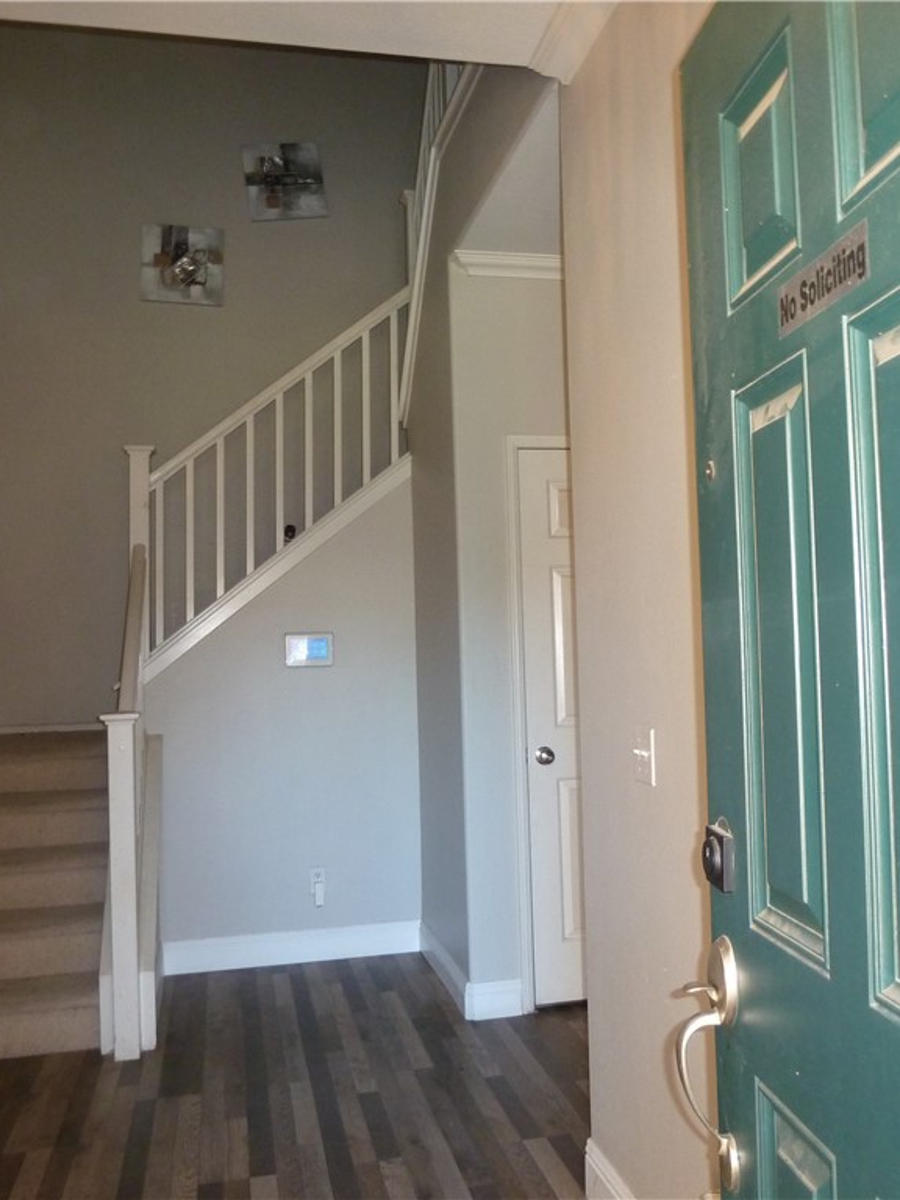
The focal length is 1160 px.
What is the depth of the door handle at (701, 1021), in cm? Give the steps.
Endpoints: (720, 935), (723, 1191)
Real size ≈ 31.0 cm
Size in pixels = √((723 - 720)² + (1191 - 935)²) = 256 px
Depth = focal length · real size / size in pixels = 1160 · 31.0 / 256 = 140.5 cm
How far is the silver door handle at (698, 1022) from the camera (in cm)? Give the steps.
Endpoints: (721, 935), (724, 1191)
Real size ≈ 30.9 cm
Size in pixels = √((724 - 721)² + (1191 - 935)²) = 256 px
Depth = focal length · real size / size in pixels = 1160 · 30.9 / 256 = 140.0 cm
